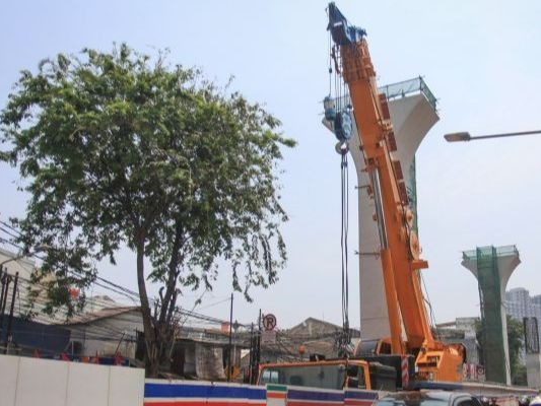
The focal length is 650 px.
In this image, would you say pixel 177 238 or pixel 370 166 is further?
pixel 177 238

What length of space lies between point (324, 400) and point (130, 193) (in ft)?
34.7

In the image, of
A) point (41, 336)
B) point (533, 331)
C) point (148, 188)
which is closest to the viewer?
point (148, 188)

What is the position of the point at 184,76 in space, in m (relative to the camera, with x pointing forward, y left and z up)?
(21.71, 2.84, 4.19)

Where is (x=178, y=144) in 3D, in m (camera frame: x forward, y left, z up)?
(20.46, 2.86, 1.82)

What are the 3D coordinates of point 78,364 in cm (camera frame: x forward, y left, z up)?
(837, 241, -204)

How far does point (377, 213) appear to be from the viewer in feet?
61.3

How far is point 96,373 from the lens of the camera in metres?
8.62

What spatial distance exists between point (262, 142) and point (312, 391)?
11.9 m

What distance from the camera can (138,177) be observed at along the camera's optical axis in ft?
62.9

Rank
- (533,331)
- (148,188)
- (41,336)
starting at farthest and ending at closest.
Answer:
(533,331), (41,336), (148,188)

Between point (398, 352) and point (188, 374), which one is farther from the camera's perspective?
point (188, 374)

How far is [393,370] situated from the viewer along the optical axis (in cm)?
1594

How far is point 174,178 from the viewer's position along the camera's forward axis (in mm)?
18854

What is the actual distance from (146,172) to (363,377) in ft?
28.6

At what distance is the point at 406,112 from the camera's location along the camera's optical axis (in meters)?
39.7

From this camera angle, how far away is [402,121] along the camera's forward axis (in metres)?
39.8

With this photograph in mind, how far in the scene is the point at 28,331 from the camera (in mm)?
28233

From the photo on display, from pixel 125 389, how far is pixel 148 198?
12212 mm

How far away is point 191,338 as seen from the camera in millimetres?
37152

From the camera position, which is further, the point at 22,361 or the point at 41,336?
the point at 41,336

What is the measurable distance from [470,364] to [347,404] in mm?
10354

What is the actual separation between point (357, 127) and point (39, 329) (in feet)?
58.6
